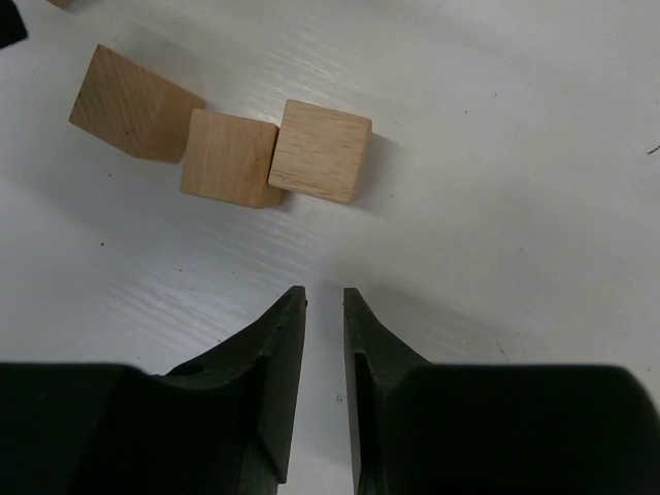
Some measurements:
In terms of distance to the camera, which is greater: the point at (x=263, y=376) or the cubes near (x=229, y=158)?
the cubes near (x=229, y=158)

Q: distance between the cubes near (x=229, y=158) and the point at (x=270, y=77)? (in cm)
4.6 cm

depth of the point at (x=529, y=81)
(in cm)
15.4 cm

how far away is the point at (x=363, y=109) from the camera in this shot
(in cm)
16.1 cm

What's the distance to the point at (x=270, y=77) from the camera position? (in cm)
16.3 cm

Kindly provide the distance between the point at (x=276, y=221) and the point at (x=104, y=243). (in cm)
7.9 cm

